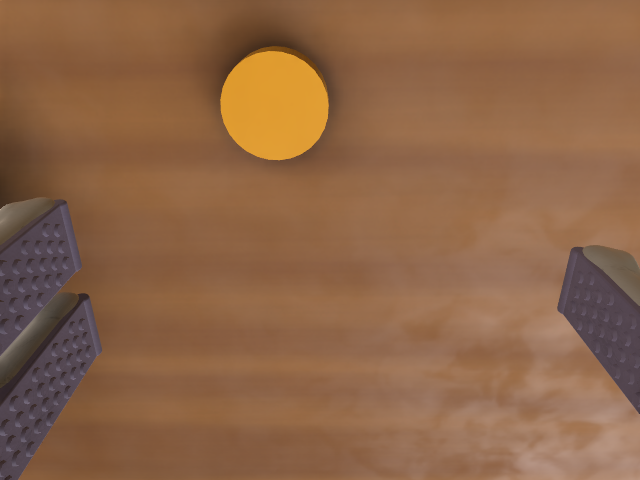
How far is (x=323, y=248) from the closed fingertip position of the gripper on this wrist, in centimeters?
15.1

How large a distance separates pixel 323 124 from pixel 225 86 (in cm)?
4.6

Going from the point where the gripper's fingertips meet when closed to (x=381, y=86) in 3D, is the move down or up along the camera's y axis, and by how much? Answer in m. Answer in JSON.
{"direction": "up", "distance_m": 0.082}

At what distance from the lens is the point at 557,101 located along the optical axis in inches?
9.73

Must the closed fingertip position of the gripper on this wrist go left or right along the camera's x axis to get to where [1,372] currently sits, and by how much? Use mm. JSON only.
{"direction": "left", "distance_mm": 66}

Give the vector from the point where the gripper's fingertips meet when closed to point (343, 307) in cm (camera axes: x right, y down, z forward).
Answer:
(1.2, 2.9, 16.8)

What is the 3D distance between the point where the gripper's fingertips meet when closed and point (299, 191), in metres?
0.141

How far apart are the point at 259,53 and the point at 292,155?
4.7cm

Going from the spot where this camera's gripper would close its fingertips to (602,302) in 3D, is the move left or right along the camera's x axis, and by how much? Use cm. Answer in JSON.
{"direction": "right", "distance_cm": 6.1}

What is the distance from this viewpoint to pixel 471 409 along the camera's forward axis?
0.335m

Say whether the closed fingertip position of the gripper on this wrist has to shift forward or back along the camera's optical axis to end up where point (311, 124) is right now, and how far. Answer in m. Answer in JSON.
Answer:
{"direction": "forward", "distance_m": 0.102}

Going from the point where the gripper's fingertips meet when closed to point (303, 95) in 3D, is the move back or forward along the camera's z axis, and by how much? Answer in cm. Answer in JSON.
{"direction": "forward", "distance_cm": 9.6}

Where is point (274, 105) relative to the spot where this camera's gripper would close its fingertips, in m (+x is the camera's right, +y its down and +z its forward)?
(-0.021, -0.069, 0.099)

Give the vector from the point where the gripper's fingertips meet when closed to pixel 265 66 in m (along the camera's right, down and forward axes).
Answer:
(-0.024, -0.084, 0.091)

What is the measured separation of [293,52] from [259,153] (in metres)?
0.047

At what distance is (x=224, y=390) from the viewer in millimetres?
329

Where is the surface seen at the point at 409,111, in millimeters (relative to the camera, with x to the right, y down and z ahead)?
(43, -62, 250)

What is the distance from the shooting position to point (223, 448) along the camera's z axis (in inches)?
13.85

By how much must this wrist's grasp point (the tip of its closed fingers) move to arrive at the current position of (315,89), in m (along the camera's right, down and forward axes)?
(-0.003, -0.075, 0.095)

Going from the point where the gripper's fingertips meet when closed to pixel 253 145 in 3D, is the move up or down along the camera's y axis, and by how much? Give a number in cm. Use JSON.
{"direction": "up", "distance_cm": 5.3}
